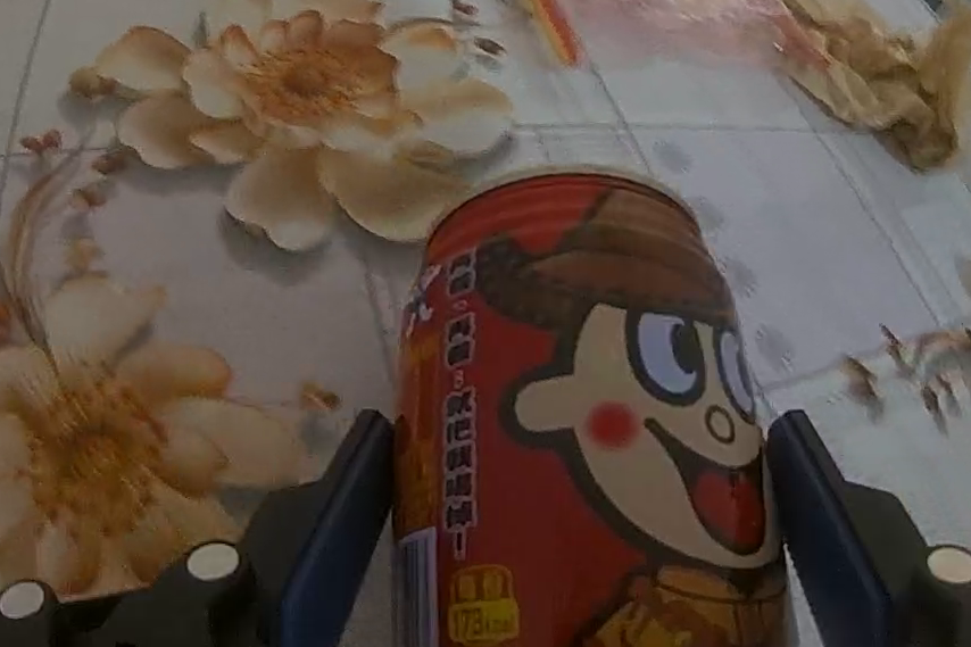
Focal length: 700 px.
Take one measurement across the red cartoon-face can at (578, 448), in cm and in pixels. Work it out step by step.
True span ~ 5.5 cm
Edges: (397, 452), (761, 444)
Apparent span = sqrt((761 - 397)**2 + (452 - 444)**2) = 364 px
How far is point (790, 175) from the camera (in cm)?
25.4
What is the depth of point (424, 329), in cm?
10.9
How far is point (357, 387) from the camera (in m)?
0.149
